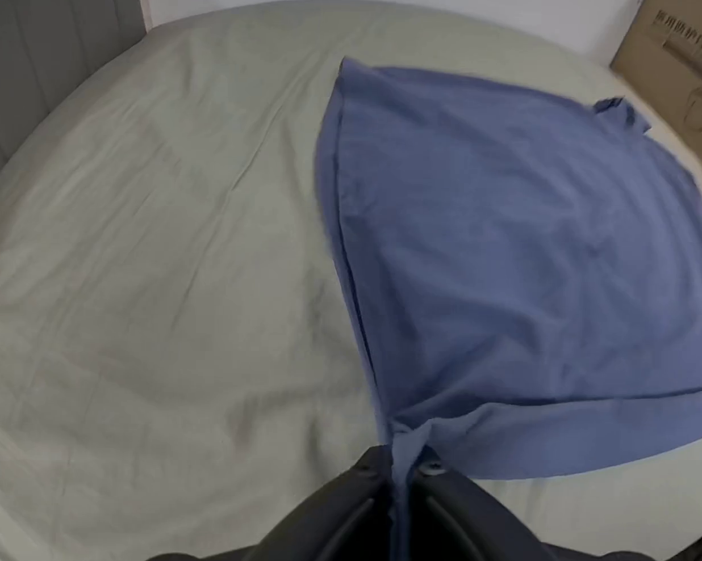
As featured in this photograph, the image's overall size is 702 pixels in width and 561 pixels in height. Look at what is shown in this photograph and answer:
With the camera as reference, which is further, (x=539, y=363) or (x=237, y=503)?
(x=539, y=363)

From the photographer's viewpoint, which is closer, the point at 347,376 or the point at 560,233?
the point at 347,376

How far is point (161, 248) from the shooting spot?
0.213 meters

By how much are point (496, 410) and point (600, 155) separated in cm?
36.7

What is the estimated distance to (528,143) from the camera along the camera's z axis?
29.2 centimetres

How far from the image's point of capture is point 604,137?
13.37 inches

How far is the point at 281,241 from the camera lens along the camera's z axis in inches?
8.48

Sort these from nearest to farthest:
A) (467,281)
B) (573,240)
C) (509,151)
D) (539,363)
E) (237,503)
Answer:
(237,503) < (539,363) < (467,281) < (573,240) < (509,151)

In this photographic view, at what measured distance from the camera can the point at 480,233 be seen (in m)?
0.218

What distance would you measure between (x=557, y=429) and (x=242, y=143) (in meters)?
0.328

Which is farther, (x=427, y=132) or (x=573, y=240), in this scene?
(x=427, y=132)

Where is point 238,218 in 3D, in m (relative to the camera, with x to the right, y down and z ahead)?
(-0.082, -0.046, 0.227)

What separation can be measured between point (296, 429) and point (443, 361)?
86 millimetres

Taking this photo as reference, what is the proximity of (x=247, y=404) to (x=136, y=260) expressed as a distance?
0.141 meters

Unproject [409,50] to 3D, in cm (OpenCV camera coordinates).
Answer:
(7.9, -37.4, 43.4)

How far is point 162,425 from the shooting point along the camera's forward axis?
149 millimetres

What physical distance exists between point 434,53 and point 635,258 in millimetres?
432

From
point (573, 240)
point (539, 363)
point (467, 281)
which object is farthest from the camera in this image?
point (573, 240)

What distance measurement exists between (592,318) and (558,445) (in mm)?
110

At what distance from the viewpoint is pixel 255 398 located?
16.1 centimetres

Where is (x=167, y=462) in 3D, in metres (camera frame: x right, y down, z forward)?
(-0.103, 0.093, 0.139)

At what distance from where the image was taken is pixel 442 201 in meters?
0.236

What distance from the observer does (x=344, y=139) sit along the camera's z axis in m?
0.277
